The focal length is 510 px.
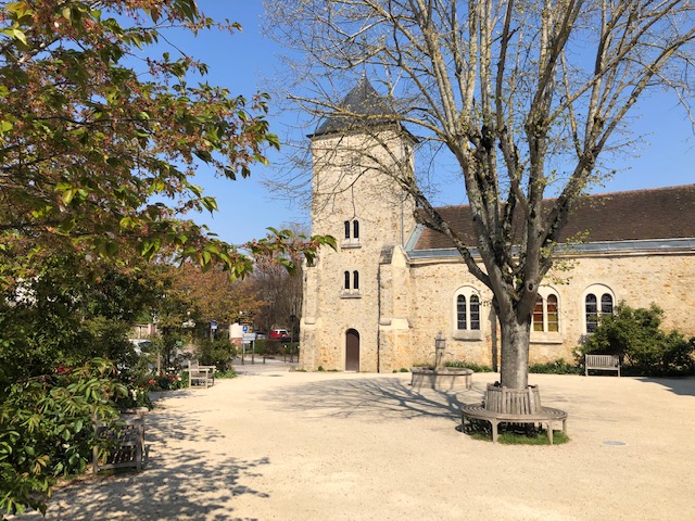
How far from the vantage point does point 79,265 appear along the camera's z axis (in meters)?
3.80

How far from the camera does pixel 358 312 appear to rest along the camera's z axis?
23.6 m

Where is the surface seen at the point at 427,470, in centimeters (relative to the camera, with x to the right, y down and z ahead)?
(107, 282, 677)

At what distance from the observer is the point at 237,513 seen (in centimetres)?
513

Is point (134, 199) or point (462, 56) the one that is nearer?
point (134, 199)

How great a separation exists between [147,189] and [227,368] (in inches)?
712

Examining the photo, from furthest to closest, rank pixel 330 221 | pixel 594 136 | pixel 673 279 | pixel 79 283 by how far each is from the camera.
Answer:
1. pixel 330 221
2. pixel 673 279
3. pixel 594 136
4. pixel 79 283

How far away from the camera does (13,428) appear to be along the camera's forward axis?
253 cm

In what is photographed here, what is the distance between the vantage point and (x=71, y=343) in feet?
18.8

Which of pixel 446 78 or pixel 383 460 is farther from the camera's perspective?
pixel 446 78

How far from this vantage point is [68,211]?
2725 mm

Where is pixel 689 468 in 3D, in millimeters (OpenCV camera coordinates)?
(4603, 2803, 6809)

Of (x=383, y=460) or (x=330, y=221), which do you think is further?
(x=330, y=221)

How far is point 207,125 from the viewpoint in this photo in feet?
10.7

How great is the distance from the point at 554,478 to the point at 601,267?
53.7 ft

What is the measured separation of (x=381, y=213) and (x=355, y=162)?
46.3ft

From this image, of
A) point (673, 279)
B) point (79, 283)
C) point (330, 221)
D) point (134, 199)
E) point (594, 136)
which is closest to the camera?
point (134, 199)

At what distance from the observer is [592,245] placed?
20609 mm

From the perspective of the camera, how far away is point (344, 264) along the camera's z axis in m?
24.3

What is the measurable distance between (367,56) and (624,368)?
1637cm

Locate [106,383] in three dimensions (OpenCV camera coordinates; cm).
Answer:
(-118, 61, 248)

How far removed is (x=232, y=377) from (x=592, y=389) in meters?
13.2

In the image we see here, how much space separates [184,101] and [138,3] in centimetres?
73
